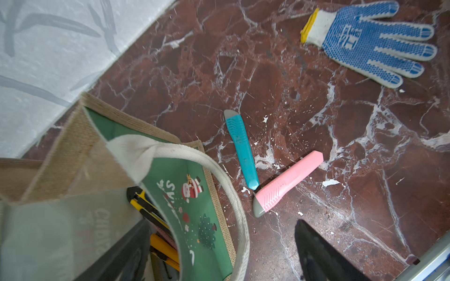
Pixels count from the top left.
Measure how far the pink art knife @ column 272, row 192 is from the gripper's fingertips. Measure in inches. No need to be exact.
About 8 inches
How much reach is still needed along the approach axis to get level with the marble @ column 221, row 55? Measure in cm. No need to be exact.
About 35 centimeters
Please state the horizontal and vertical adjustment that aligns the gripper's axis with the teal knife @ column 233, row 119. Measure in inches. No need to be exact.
Right by 1 inch and down by 1 inch
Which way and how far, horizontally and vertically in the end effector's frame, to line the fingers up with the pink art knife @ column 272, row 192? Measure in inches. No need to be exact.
Right by 3 inches and down by 5 inches
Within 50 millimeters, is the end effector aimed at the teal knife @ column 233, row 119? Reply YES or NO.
YES
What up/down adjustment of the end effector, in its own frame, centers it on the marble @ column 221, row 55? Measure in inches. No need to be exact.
Up by 3 inches
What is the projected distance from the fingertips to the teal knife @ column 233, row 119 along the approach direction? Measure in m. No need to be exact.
About 0.24 meters
